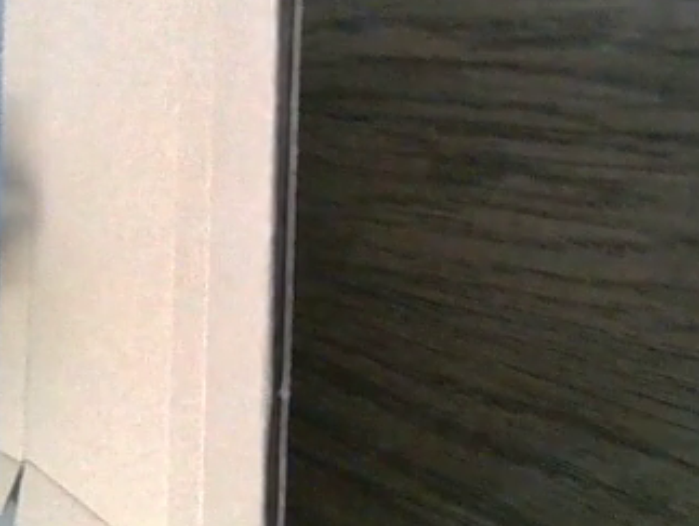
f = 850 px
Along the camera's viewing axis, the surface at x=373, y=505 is 20 centimeters out.
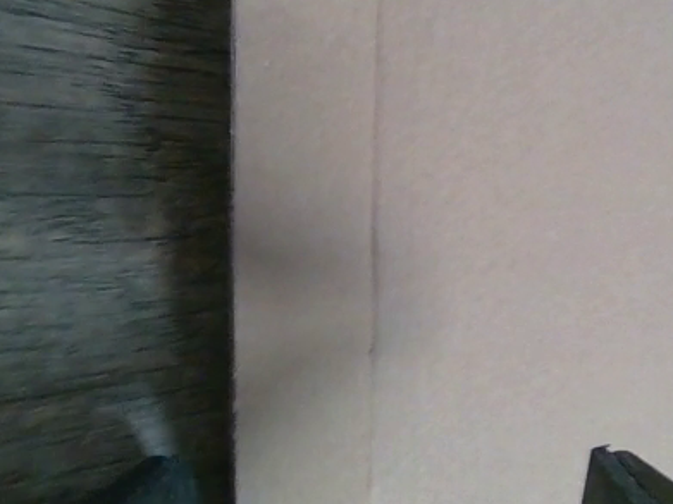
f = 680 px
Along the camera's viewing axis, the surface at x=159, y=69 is 10 centimeters out.
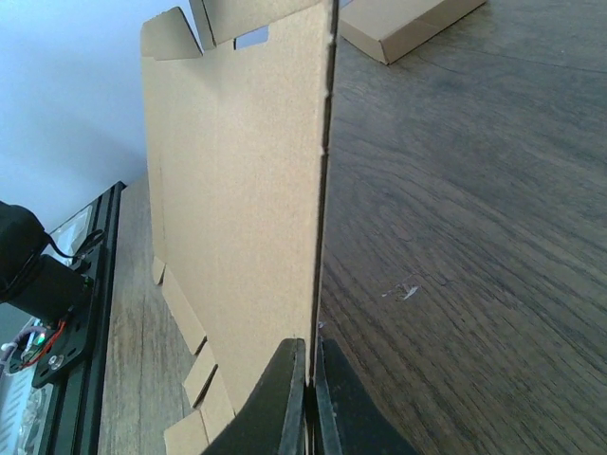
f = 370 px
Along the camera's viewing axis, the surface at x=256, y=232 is 14 centimeters out.
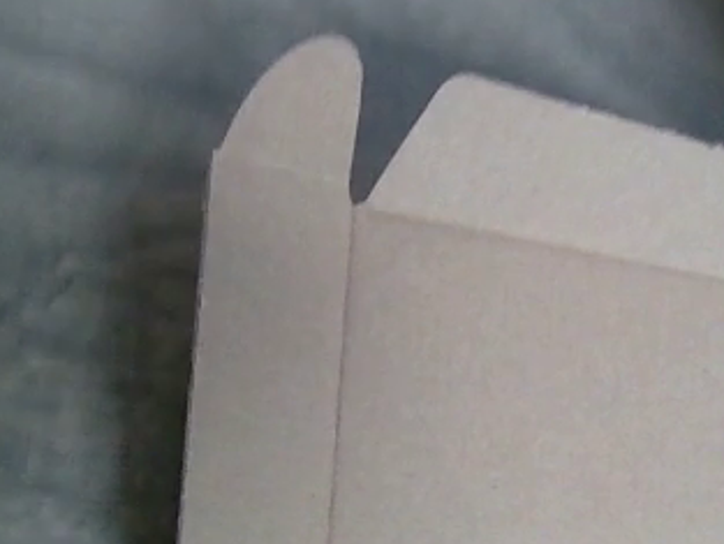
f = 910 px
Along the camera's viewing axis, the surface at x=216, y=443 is 15 centimeters out.
